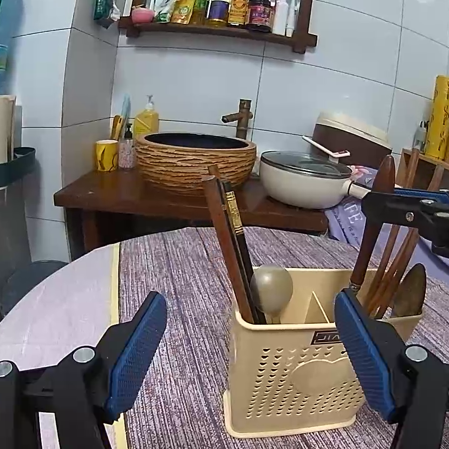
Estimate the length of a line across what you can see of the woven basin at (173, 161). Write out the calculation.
True size ~ 34.1 cm
Opposite edges: (137, 160), (252, 168)
Size in the image = sqrt((252 - 137)**2 + (168 - 160)**2) = 115 px
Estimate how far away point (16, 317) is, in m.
0.303
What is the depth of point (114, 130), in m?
1.077
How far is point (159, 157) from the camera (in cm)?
79.2
